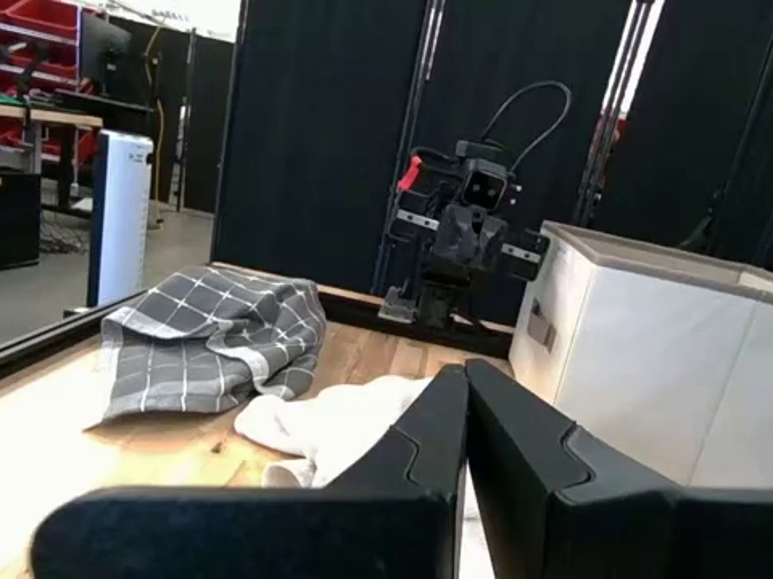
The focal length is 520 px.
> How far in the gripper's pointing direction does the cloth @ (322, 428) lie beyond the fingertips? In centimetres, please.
28.5 centimetres
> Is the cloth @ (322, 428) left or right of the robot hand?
left
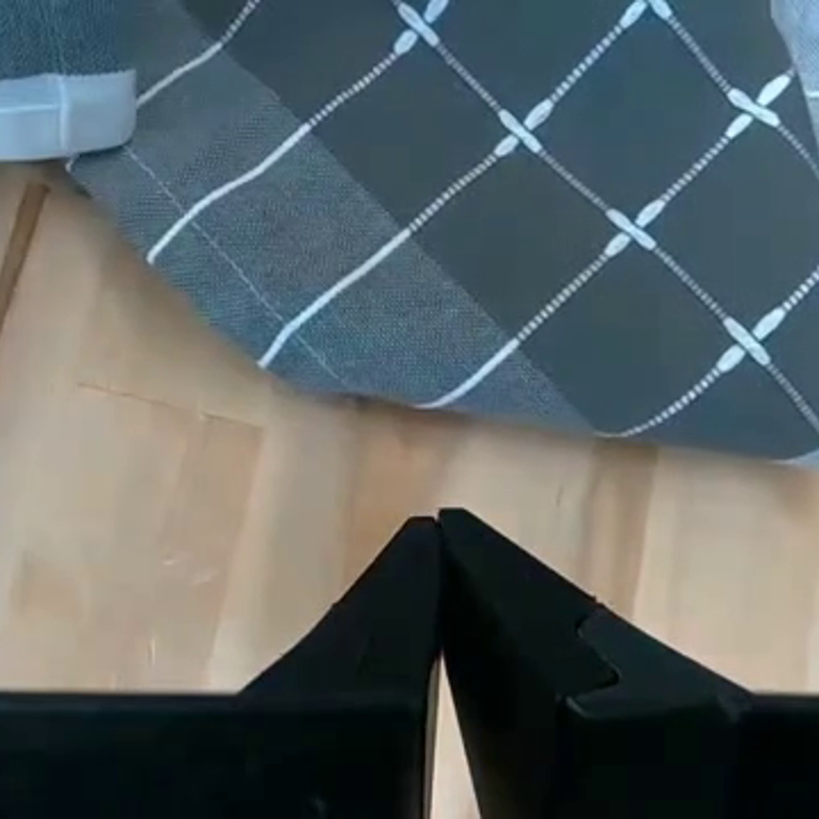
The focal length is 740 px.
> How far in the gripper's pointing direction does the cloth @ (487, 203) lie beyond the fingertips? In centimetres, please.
5.9 centimetres
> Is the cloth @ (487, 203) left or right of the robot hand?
right
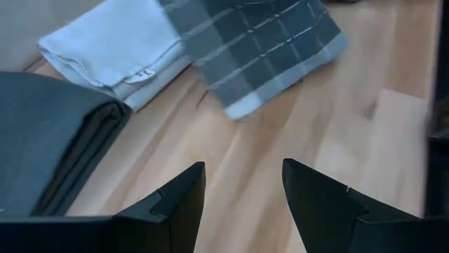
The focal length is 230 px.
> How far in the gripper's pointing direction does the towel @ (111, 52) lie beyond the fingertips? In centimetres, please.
23.2 centimetres
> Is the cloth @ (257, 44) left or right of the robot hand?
right
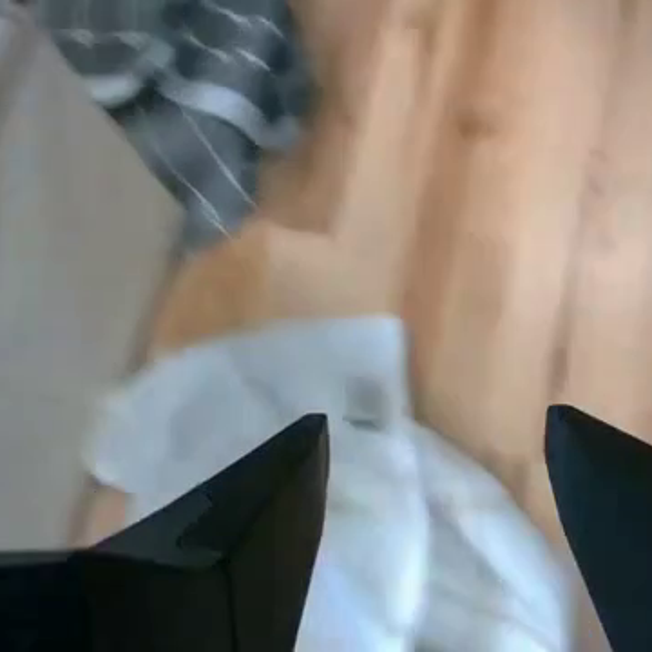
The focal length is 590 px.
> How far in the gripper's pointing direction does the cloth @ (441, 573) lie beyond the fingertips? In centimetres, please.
16.5 centimetres
